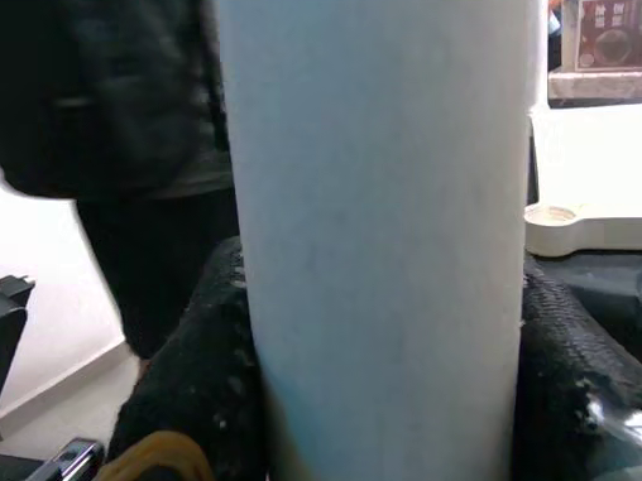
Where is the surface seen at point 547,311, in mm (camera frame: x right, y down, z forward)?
(29, 9, 67)

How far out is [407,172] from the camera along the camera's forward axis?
53mm

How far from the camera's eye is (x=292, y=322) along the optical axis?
0.058 meters

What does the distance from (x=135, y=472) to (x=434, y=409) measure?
36mm

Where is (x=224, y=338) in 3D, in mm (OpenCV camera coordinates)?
(-12, 12, 64)

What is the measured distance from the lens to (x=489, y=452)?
6.3 cm

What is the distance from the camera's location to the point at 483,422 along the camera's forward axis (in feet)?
0.201

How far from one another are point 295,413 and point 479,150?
0.037 metres

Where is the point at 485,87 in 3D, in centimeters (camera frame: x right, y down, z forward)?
(1.7, -1.6, 5.4)

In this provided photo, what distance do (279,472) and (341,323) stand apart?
25 millimetres

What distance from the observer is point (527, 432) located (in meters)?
0.062

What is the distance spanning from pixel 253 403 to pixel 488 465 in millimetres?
29

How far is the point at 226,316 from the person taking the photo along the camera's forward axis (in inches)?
2.62

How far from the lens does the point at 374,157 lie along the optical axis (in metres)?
0.052

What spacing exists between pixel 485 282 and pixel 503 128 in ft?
0.055

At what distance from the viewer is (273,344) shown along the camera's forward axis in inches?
2.42

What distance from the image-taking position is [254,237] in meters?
0.060
